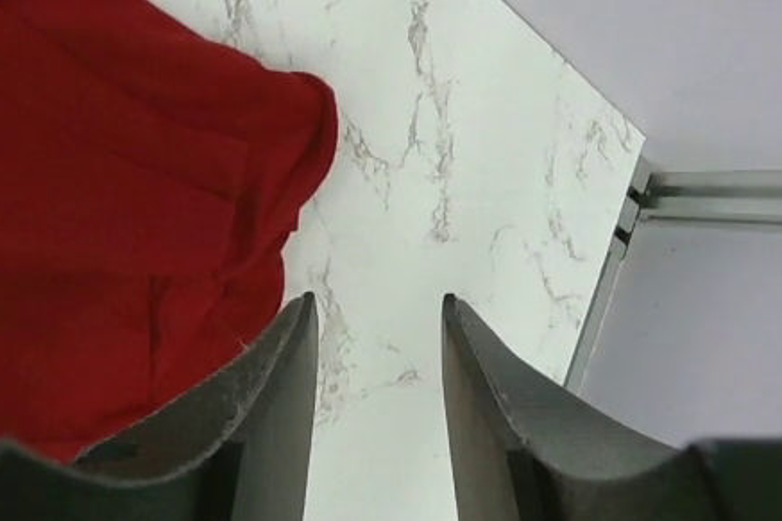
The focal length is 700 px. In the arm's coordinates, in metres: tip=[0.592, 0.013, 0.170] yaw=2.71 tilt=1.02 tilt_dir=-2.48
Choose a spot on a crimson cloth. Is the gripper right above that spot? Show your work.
Crimson cloth: at (65, 183)
Going straight down, the gripper lands at: (161, 273)
Offset right in the image ≈ -0.031 m
Offset up in the image ≈ 0.032 m
Image right, in the arm's axes = (cos(yaw), sin(yaw)) = (cos(2.71), sin(2.71)) = (-0.908, 0.418)
Image up, in the arm's axes = (-sin(yaw), cos(yaw)) = (-0.418, -0.908)
Move = offset right · image right + offset up · image up = -0.031 · (-0.908, 0.418) + 0.032 · (-0.418, -0.908) = (0.015, -0.042) m
Target = tip + move = (0.592, 0.013) + (0.015, -0.042) = (0.607, -0.029) m
Length of the move = √(0.015² + (-0.042)²) = 0.045 m
Lined up (within 0.02 m)? 0.045 ≥ 0.02, so no
